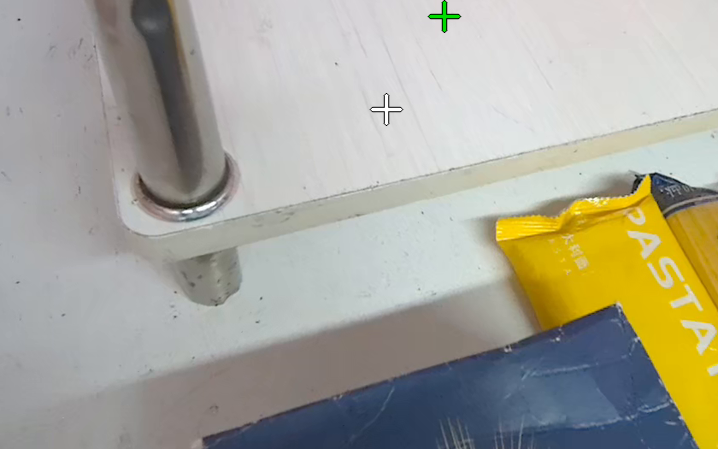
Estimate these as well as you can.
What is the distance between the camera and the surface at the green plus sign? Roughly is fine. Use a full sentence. The distance from the camera to the surface at the green plus sign is 0.27m.
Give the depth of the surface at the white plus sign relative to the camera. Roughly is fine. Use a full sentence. Measured from the camera, the surface at the white plus sign is 0.24m away.
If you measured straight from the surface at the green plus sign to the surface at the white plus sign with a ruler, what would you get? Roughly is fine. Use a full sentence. A straight line from the surface at the green plus sign to the surface at the white plus sign would be 0.07m long.
